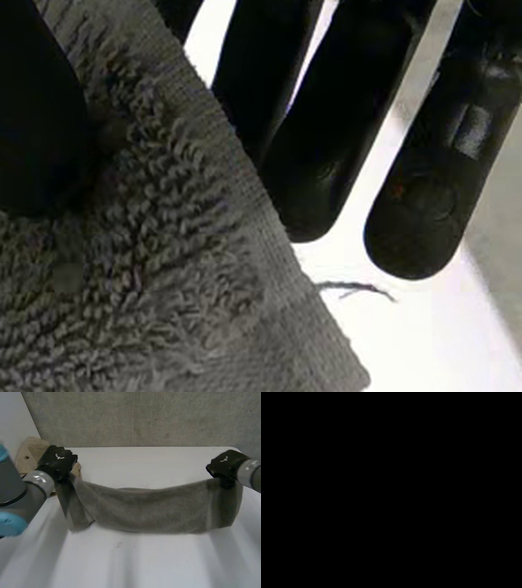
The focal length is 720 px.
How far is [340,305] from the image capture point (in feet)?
1.514

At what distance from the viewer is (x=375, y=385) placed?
45.4cm

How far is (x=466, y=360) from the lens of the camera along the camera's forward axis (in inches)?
22.19

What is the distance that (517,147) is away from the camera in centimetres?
62.1

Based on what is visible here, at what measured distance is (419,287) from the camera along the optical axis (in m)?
0.555

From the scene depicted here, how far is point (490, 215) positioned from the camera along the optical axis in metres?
0.644

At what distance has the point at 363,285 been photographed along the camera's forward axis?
0.493 meters
